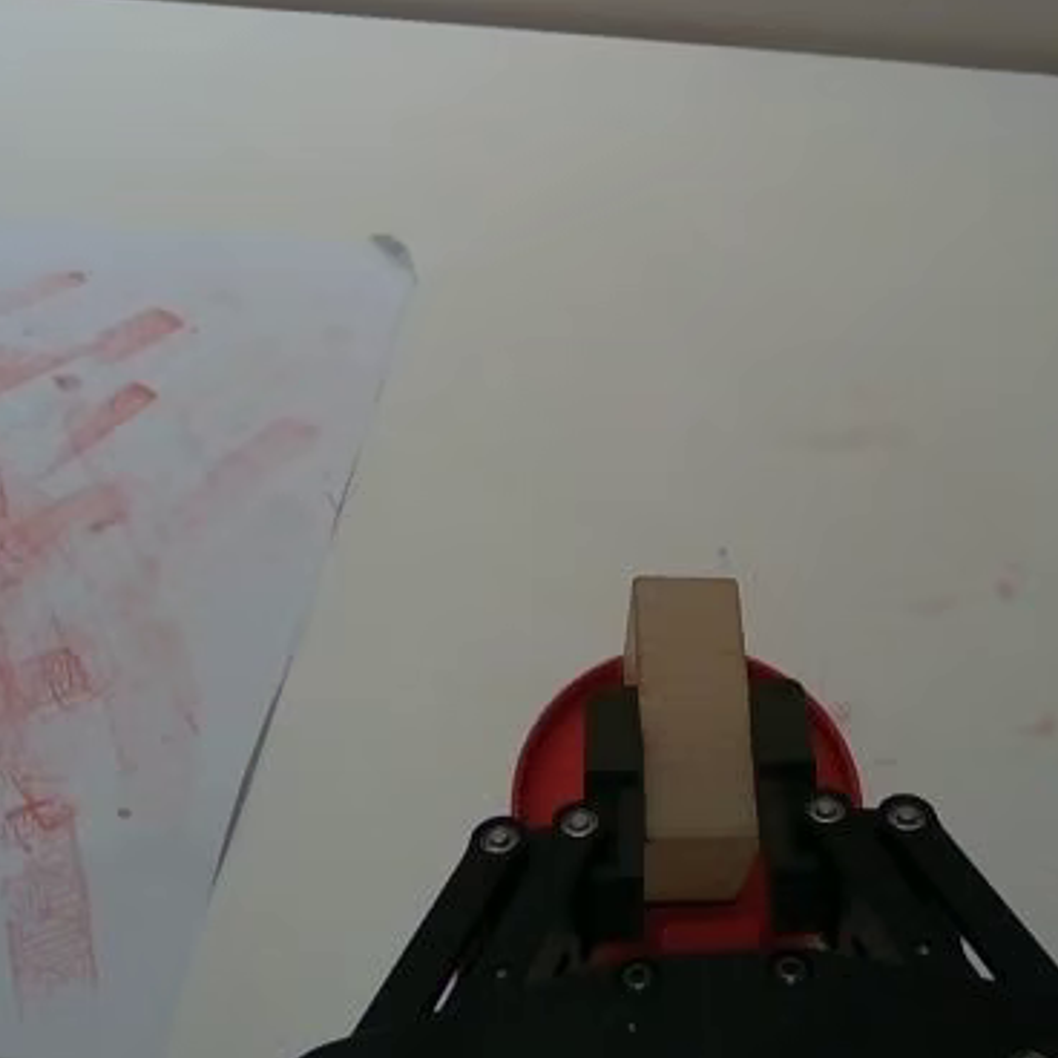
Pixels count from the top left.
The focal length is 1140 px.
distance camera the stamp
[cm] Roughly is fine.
16
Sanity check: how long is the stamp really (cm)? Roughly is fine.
5
